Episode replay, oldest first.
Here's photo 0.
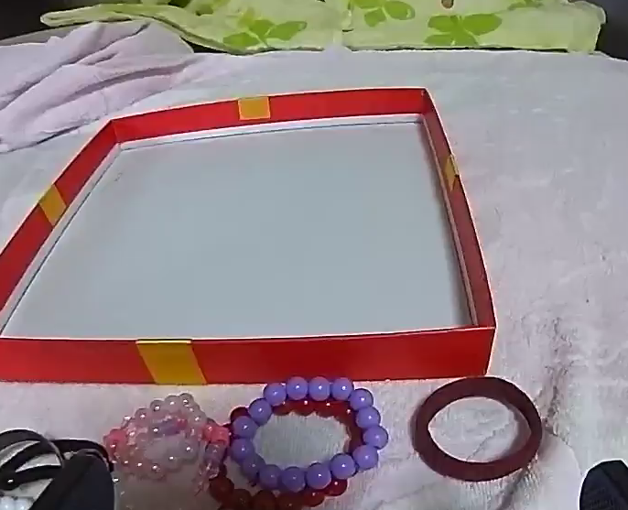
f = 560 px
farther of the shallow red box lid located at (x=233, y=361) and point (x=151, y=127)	Point (x=151, y=127)
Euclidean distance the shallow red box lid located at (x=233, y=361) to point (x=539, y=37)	588 millimetres
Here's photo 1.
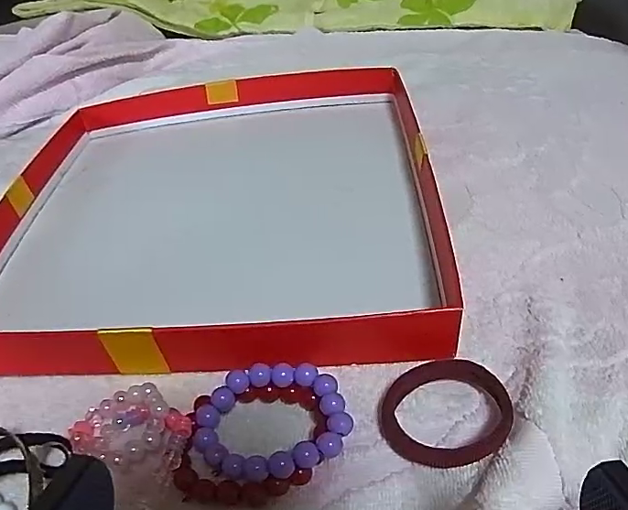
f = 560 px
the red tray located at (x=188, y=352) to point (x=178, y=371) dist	16 millimetres
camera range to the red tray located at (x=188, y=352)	227 millimetres
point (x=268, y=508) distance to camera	186 millimetres
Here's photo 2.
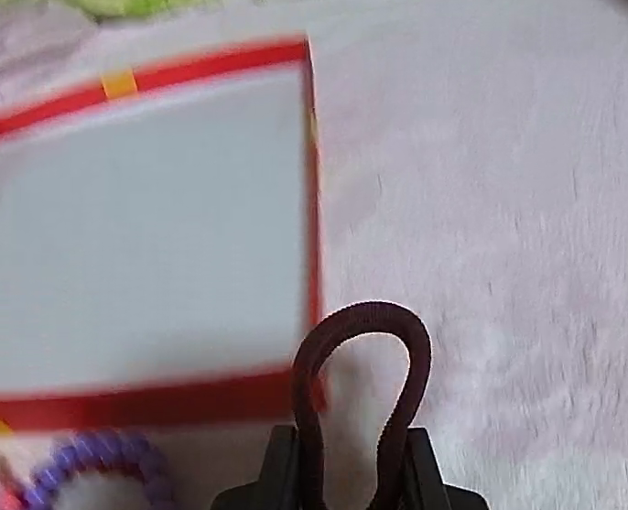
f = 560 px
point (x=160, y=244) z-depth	257 millimetres
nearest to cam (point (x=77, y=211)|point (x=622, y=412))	Point (x=622, y=412)
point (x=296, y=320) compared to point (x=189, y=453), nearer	Point (x=189, y=453)
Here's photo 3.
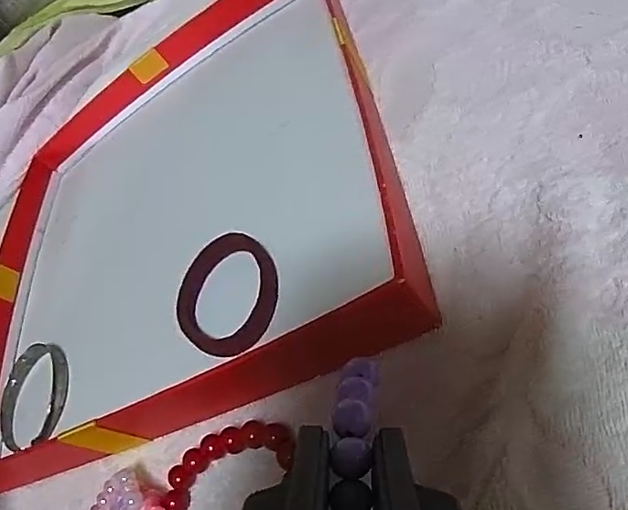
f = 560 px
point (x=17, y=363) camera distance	284 millimetres
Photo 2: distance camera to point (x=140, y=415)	179 millimetres
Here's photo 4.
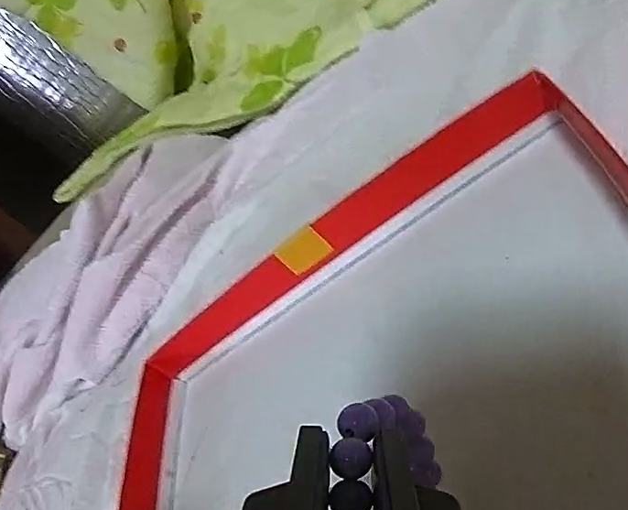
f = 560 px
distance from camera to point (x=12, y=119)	920 millimetres
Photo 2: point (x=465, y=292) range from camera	221 millimetres
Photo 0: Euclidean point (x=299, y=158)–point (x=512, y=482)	274 millimetres
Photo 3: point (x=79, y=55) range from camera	556 millimetres
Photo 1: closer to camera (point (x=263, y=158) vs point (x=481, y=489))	Point (x=481, y=489)
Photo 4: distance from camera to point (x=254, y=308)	292 millimetres
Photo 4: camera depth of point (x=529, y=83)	210 millimetres
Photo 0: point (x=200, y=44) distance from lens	710 millimetres
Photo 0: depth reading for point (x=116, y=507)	199 millimetres
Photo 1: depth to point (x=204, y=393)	230 millimetres
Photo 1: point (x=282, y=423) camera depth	214 millimetres
